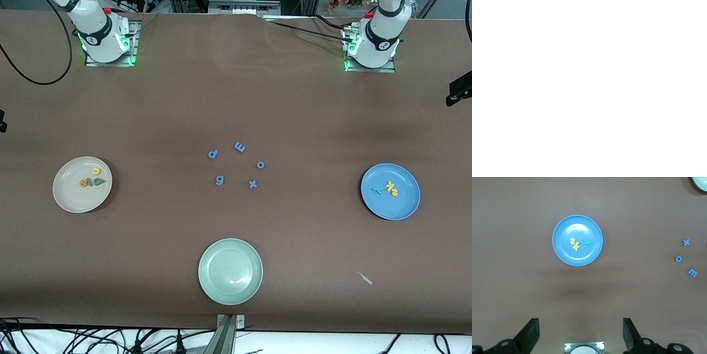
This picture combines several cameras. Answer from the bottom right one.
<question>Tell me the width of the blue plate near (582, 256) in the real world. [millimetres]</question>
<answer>199 mm</answer>
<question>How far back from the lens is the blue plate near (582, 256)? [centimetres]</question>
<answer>59.0 cm</answer>
